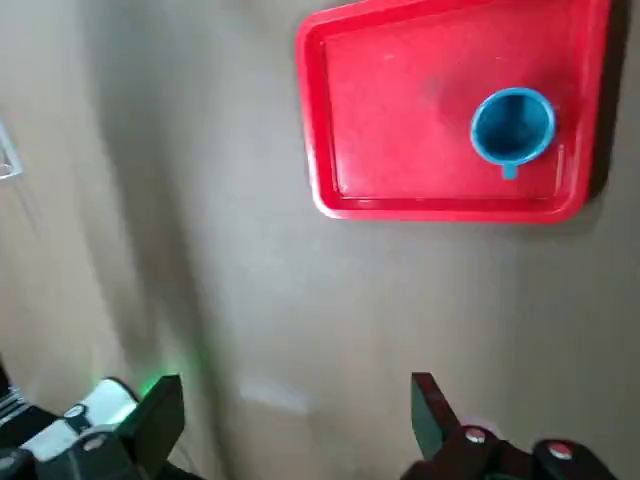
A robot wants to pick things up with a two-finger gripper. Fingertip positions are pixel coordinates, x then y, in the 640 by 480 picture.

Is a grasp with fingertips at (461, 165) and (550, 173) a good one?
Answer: No

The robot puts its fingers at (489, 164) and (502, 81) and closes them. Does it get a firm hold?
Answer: Yes

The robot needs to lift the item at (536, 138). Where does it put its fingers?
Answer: [[467, 123], [560, 127]]

